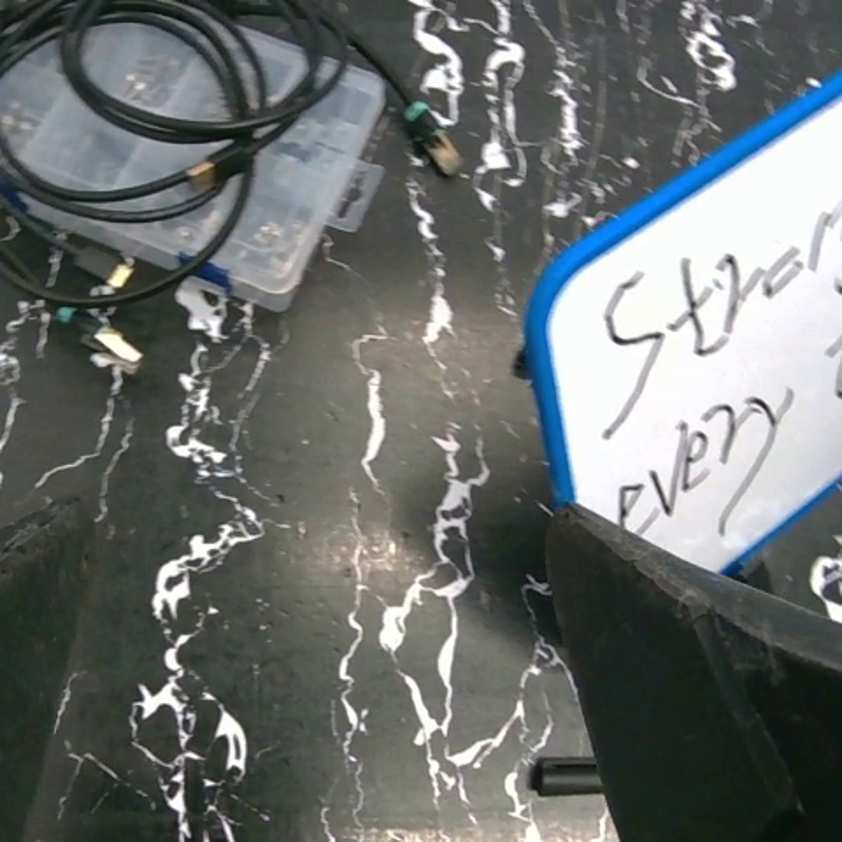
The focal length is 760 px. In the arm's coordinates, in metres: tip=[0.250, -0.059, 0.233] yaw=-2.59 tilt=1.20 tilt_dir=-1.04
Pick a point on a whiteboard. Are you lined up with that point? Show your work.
Whiteboard: pixel (760, 323)
Going straight down, the gripper lands at: (302, 614)
Offset right in the picture ≈ 0.150 m
Offset up in the picture ≈ 0.083 m
Picture right, in the arm's axes = (cos(yaw), sin(yaw)) = (cos(-2.59), sin(-2.59)) = (-0.852, -0.524)
Picture up, in the arm's axes = (-sin(yaw), cos(yaw)) = (0.524, -0.852)
Move = offset right × picture right + offset up × picture up = 0.150 × (-0.852, -0.524) + 0.083 × (0.524, -0.852) = (-0.084, -0.149) m
New position = tip + move = (0.250, -0.059) + (-0.084, -0.149) = (0.166, -0.208) m
Length of the move = √((-0.084)² + (-0.149)²) = 0.171 m
Lined up (within 0.02 m)? 0.171 ≥ 0.02, so no
